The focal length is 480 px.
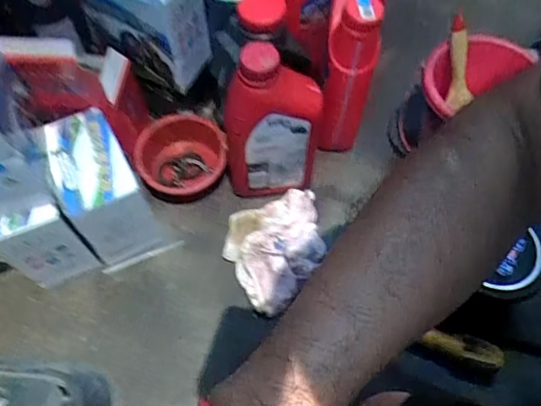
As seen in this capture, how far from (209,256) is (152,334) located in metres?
0.115

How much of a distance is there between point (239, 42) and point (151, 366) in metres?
0.378

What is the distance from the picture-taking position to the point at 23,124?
0.468m

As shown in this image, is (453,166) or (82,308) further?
(82,308)

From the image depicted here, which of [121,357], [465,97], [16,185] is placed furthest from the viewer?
[465,97]

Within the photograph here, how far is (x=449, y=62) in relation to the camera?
644 mm

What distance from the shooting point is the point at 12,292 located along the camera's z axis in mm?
606

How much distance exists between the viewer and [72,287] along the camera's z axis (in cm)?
60.2

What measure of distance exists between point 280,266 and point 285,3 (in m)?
0.291

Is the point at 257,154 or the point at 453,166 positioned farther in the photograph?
the point at 257,154

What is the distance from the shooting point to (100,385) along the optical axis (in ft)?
1.728

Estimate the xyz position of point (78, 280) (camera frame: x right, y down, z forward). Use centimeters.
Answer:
(-24.0, 9.7, 60.4)

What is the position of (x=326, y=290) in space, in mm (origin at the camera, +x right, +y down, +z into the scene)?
(27, 42, 232)

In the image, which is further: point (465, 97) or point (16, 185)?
point (465, 97)

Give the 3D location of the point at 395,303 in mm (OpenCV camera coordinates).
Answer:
(59, 48, 229)

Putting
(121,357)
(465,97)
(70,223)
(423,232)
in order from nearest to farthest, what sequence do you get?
(423,232) < (70,223) < (121,357) < (465,97)

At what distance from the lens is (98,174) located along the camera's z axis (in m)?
0.509

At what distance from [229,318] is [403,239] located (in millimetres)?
373

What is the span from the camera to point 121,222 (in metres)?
0.534

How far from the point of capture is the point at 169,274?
60.5cm

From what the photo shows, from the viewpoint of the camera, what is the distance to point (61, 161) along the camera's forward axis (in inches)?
20.31

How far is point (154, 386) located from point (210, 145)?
32.4cm

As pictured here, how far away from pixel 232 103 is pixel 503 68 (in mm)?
436
